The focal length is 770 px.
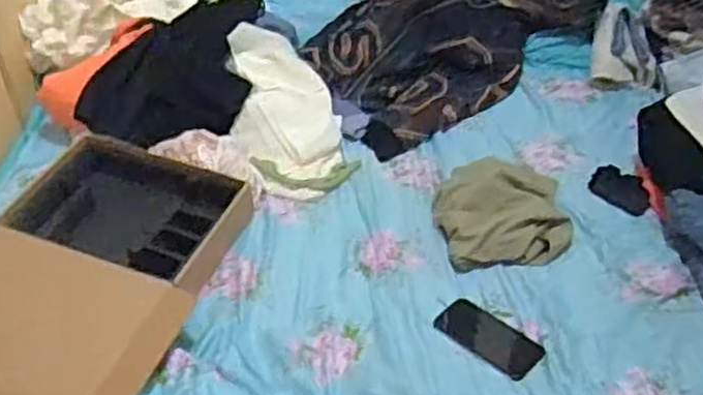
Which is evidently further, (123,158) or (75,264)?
(123,158)

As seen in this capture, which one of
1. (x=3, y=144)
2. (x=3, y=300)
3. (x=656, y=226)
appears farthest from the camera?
(x=3, y=144)

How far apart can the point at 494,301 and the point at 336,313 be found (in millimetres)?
246

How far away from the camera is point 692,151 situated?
127.5cm

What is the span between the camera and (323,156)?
143.3 centimetres

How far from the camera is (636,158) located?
1394 millimetres

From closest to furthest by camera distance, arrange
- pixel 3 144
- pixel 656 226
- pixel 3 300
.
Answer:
pixel 3 300 → pixel 656 226 → pixel 3 144

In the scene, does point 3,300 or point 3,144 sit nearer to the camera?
point 3,300

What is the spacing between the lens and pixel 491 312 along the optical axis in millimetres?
1191

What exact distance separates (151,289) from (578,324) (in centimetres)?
63.9

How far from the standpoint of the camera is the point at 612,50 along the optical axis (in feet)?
5.148

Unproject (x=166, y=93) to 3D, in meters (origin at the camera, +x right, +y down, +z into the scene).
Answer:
(-0.340, -0.191, 1.424)

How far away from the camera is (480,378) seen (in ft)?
3.543

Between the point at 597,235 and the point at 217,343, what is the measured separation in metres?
0.640

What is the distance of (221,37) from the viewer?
1475 mm

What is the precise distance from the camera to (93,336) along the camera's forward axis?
3.752 ft

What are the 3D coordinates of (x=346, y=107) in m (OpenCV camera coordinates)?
(-0.009, -0.176, 1.508)

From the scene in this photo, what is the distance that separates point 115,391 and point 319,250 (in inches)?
15.36

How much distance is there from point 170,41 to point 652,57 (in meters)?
0.931

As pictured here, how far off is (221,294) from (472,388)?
41.1 cm

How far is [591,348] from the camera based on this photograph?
1.124 meters

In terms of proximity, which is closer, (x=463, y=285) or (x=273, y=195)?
(x=463, y=285)

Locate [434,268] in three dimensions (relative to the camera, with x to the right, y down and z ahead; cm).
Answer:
(13.5, 11.5, 125.5)
